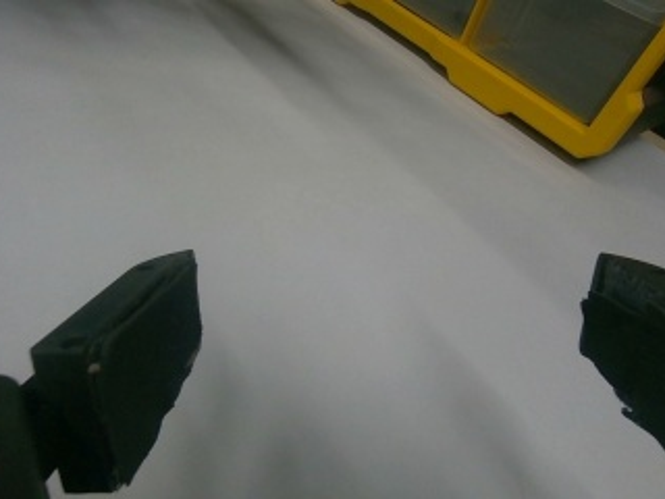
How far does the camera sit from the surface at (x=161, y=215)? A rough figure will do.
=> I'd estimate 19 cm.
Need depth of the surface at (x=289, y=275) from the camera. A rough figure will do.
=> The surface at (x=289, y=275) sits about 18 cm away.
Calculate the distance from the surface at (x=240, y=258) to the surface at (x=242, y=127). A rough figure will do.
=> Around 9 cm.
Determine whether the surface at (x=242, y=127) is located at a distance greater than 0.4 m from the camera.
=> no
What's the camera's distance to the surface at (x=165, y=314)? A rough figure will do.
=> Depth: 8 cm.
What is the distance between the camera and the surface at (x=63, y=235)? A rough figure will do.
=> 17 cm from the camera.
